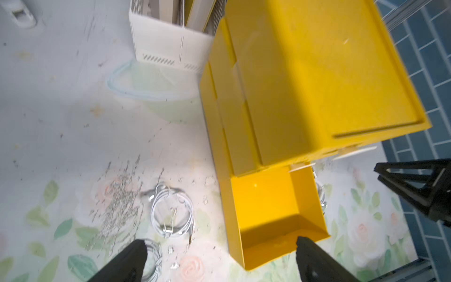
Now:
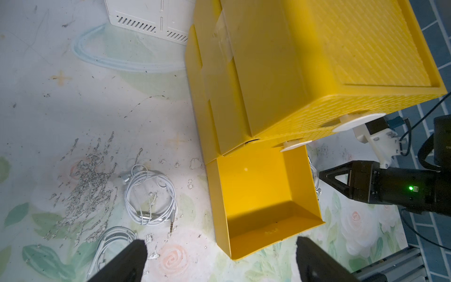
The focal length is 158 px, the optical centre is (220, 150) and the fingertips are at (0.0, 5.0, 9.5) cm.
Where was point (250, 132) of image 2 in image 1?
[262, 162]
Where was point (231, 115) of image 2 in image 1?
[244, 145]
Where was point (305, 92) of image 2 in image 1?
[306, 145]
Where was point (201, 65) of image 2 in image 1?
[216, 97]
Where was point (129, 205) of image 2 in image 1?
[154, 220]
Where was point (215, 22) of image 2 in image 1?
[230, 68]
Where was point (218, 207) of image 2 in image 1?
[231, 220]
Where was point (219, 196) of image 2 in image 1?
[232, 210]
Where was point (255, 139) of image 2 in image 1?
[266, 168]
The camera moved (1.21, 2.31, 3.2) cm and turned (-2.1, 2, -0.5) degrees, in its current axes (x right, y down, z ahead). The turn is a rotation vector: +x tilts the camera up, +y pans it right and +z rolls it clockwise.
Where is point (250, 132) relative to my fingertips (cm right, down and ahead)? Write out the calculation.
Match in image 1: (262, 162)
Lens distortion: small
With the camera's turn undone = (262, 162) rotated by (2.1, -2, 0.5) degrees = (256, 156)
Parallax in y = 156 - 132 = 24 px
Pixels from centre = 156 - 150 = 6 px
Depth = (focal length · move down - pixels from centre · move ahead) / parallax = (158 · 2.31 - 6 · 3.2) / 24 = (364.98 - 19.2) / 24 = 345.78 / 24 = 14.4 cm
Right of the camera = (x - centre x) · depth / focal length = (250 - 220) · 14.4 / 158 = 2.7 cm
Down from the camera = (y - centre y) · depth / focal length = (132 - 150) · 14.4 / 158 = -1.6 cm
Offset = (right, down, depth) - fingertips = (2.7, -1.6, 14.4) - (0.0, 5.0, 9.5) = (2.7, -6.6, 4.9) cm
Between the fingers? no
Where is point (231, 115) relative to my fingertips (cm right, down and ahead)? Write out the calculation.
Match in image 1: (244, 145)
Lens distortion: small
With the camera's turn undone = (244, 145) rotated by (2.1, -2, 0.5) degrees = (238, 139)
Parallax in y = 139 - 115 = 24 px
Pixels from centre = 139 - 150 = -11 px
Depth = (focal length · move down - pixels from centre · move ahead) / parallax = (158 · 2.31 - (-11) · 3.2) / 24 = (364.98 - (-35.2)) / 24 = 400.18 / 24 = 16.7 cm
Right of the camera ≈ 1.1 cm
Down from the camera ≈ -3.5 cm
Offset = (right, down, depth) - fingertips = (1.1, -3.5, 16.7) - (0.0, 5.0, 9.5) = (1.1, -8.5, 7.2) cm
Between the fingers? no
